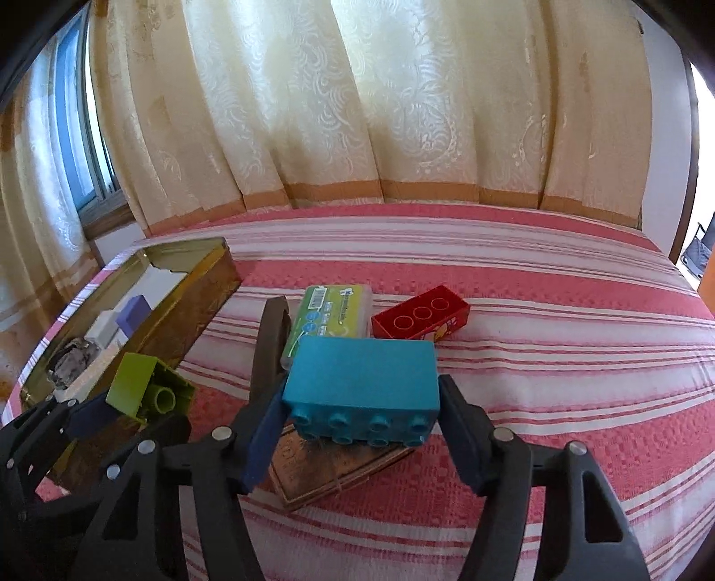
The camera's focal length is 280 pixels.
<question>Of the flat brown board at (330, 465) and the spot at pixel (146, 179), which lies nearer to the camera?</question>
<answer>The flat brown board at (330, 465).</answer>
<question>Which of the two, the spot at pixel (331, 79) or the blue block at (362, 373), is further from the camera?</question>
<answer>The spot at pixel (331, 79).</answer>
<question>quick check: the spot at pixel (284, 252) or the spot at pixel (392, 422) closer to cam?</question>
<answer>The spot at pixel (392, 422).</answer>
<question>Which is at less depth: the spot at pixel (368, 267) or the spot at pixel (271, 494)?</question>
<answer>The spot at pixel (271, 494).</answer>
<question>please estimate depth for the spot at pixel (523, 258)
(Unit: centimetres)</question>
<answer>Approx. 25.9 cm.</answer>
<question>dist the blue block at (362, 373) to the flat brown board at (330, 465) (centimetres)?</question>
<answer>Approx. 5.0 cm.</answer>
